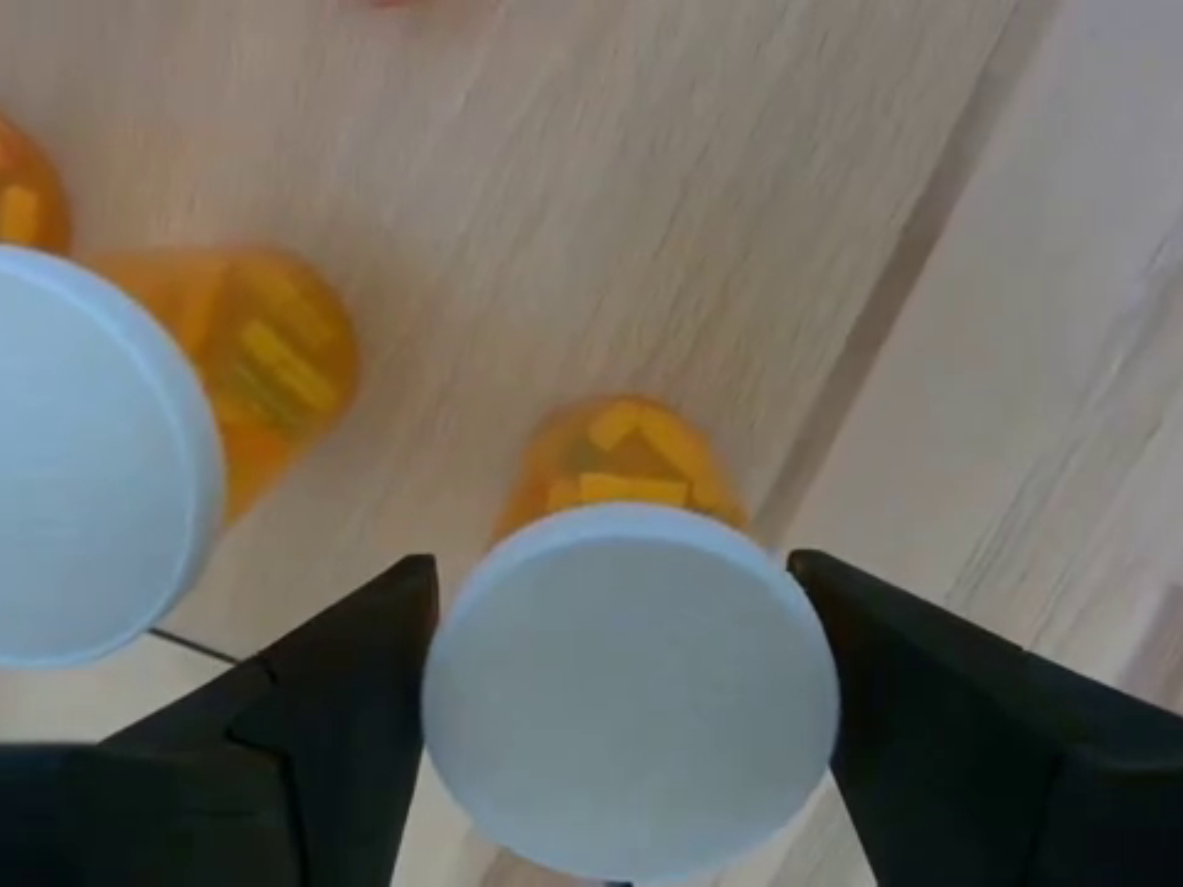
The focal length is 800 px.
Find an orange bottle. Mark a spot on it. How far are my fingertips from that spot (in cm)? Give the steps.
Where the fingertips would meet: pixel (611, 591), depth ≈ 11.0 cm
Orange bottle: pixel (632, 666), depth ≈ 8.1 cm
Ahead = object depth − fingertip depth = 8.1 − 11.0 = -2.9 cm
Right of the fingertips ≈ -0.1 cm
Down from the fingertips ≈ 0.3 cm
Straight-line distance = √(ahead² + right² + down²) = √((-2.9)² + (-0.1)² + 0.3²) = 2.9 cm
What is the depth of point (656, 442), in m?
0.14
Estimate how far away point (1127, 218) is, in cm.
16.9
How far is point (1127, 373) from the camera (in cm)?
17.9
